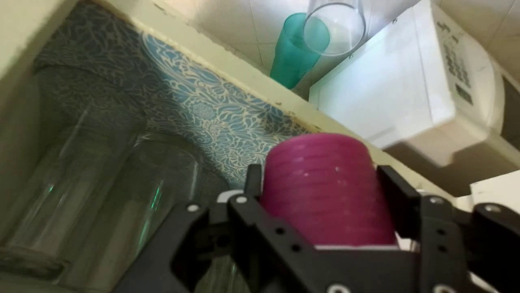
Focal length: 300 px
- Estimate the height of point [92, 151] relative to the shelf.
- About 4.2 cm
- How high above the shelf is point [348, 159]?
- About 6.7 cm
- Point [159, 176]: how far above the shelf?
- About 3.9 cm
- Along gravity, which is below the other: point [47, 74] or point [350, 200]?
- Point [47, 74]
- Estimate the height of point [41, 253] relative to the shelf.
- About 11.8 cm
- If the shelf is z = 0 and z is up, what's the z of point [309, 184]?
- About 8.4 cm
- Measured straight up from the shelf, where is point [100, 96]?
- About 0.0 cm
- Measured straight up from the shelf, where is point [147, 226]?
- About 8.4 cm
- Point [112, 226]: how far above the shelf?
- About 9.0 cm
